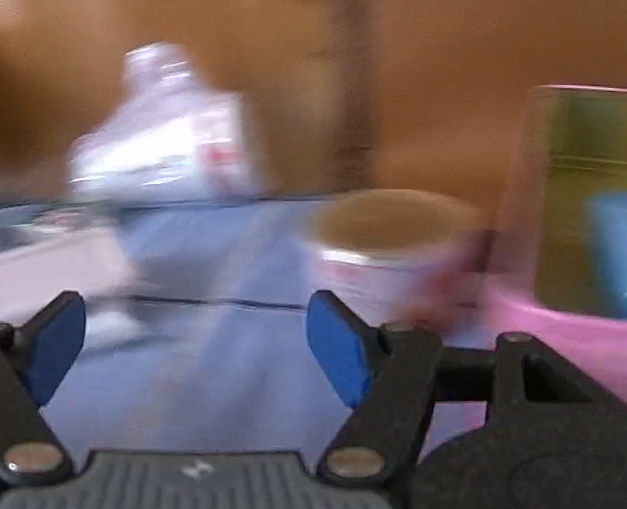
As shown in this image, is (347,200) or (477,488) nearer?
(477,488)

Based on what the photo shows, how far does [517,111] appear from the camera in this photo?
428 millimetres

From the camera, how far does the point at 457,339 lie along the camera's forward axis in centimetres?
25.9

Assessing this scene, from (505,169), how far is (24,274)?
1.221ft

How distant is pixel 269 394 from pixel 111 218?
268mm

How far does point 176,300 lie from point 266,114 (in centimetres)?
25.3

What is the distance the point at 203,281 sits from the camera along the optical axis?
333mm

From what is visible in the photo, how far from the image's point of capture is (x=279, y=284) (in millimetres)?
323

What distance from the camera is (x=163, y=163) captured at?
1.406ft

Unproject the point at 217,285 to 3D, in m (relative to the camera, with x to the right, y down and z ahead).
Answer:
(-0.057, 0.019, 0.327)

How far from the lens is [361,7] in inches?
16.70

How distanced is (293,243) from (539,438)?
31.2cm

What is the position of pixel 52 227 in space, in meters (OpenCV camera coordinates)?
(-0.197, -0.018, 0.382)

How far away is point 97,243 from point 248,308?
10.0 cm

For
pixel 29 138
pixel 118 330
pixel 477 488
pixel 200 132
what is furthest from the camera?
pixel 29 138

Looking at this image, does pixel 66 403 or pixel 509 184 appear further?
pixel 509 184

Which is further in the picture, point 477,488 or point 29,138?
point 29,138

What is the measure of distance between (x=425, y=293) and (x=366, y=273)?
3.2cm

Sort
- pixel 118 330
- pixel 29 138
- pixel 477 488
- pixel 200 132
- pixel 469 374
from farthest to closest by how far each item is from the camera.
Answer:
pixel 29 138 → pixel 200 132 → pixel 118 330 → pixel 469 374 → pixel 477 488

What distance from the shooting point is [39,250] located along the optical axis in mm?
295

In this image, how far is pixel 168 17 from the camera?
0.474m

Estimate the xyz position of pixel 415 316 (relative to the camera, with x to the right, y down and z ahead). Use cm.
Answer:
(4.8, 2.9, 25.2)

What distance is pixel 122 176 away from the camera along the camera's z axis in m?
0.439
